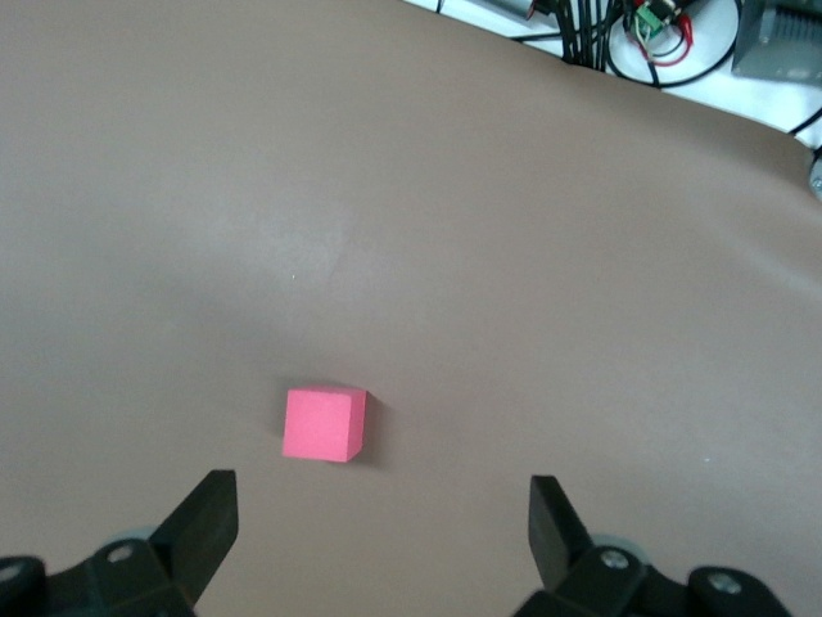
The axial distance from the jaws to the red foam cube is 0.273 m.
With respect to the gripper tips, the lateral displacement of the red foam cube is 0.070 m to the left.
